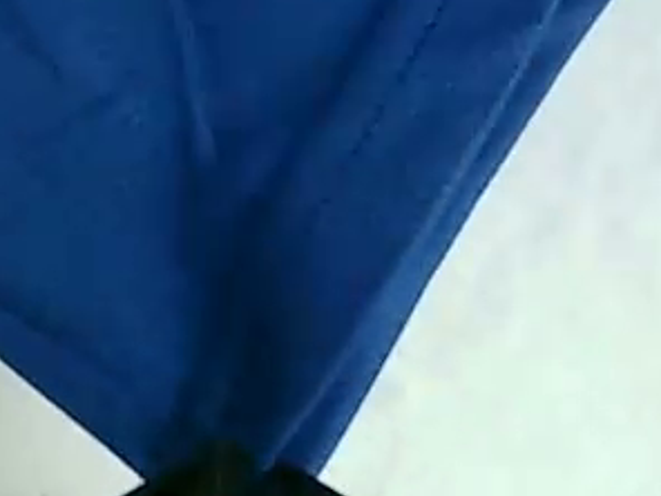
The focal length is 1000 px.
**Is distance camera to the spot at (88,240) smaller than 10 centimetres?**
nope

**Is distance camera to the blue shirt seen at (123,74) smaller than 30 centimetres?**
yep

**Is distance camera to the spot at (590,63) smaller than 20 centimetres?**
yep

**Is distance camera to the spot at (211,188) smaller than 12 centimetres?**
nope

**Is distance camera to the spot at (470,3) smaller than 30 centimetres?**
yep

